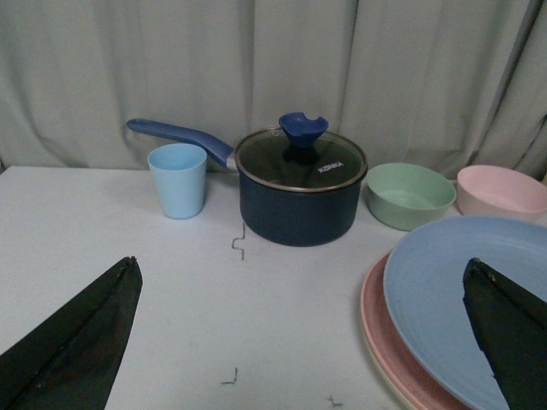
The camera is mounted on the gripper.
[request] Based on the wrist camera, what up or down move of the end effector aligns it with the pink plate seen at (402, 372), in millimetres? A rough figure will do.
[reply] 251 mm down.
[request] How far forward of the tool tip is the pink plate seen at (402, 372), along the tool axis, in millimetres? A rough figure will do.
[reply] 135 mm.
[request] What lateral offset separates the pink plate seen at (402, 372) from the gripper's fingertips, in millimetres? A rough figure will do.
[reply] 118 mm to the right.
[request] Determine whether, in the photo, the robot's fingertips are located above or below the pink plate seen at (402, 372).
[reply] Above.
